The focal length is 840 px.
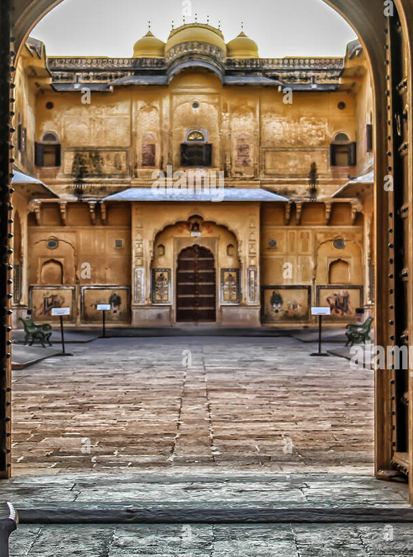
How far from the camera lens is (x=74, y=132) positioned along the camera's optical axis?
23102 millimetres

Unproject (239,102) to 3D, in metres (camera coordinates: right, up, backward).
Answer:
(0.93, 4.88, -23.05)

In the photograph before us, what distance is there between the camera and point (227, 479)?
19.1 feet

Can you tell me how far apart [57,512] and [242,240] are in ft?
58.7

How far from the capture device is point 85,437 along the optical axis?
24.4ft

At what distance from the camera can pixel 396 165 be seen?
5.61 metres

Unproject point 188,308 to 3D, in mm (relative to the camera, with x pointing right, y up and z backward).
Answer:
(-486, -802, -22871)

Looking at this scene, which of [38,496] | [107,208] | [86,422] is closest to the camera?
[38,496]

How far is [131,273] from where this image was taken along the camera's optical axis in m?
22.7

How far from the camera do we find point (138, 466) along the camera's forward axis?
624cm

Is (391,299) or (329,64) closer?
(391,299)

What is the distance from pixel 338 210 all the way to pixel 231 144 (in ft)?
11.3

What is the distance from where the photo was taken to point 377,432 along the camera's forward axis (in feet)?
19.1

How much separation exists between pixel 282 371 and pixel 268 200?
979 cm

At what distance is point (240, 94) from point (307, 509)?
62.8 ft

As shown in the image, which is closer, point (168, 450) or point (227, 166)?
point (168, 450)

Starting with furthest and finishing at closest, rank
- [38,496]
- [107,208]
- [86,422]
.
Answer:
[107,208], [86,422], [38,496]

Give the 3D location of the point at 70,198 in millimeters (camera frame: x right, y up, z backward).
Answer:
(-3695, 2172, -22713)

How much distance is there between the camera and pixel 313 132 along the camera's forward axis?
23.2 metres

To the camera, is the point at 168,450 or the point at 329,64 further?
the point at 329,64

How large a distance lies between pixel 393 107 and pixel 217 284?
56.4ft

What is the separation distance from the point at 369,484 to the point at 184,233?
17.4 meters

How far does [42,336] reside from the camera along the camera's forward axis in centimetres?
1675
